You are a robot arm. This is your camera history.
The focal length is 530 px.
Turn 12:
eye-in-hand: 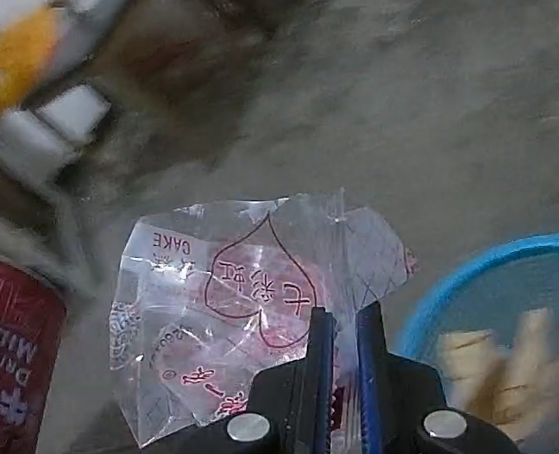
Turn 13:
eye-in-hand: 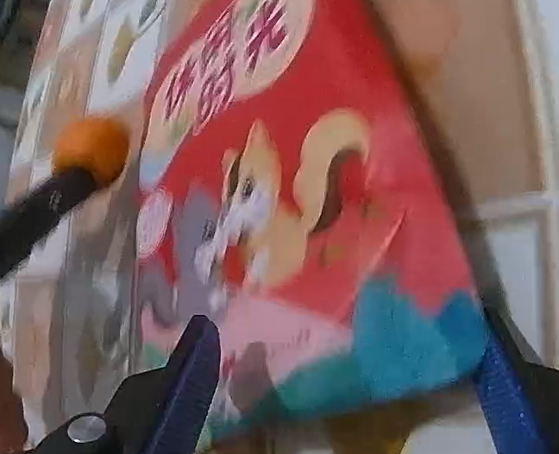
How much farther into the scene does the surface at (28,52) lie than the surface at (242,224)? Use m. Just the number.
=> 1.212
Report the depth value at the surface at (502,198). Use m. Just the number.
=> 0.123
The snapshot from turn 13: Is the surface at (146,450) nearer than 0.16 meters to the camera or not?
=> Yep.
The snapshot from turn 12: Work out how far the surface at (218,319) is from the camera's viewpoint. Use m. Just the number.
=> 0.151
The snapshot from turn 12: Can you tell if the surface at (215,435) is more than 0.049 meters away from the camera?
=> Yep.
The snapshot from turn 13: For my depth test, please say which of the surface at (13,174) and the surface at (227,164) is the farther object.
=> surface at (13,174)
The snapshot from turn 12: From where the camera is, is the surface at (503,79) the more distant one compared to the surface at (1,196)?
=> Nope.
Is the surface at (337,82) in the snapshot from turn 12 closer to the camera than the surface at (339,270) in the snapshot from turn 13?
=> Nope.
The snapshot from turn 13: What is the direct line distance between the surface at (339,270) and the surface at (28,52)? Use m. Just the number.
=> 1.536
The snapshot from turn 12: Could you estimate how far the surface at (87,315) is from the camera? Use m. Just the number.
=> 1.274
